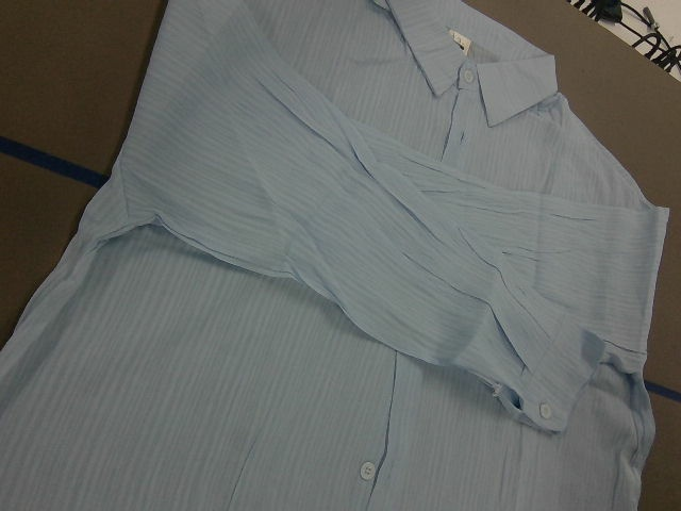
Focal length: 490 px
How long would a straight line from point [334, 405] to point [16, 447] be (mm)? 199 millimeters
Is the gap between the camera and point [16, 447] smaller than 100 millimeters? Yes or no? no
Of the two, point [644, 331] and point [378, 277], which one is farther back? point [644, 331]
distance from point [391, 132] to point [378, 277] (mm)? 131 millimeters
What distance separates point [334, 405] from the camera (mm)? 365 millimeters
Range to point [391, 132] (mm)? 435 millimeters
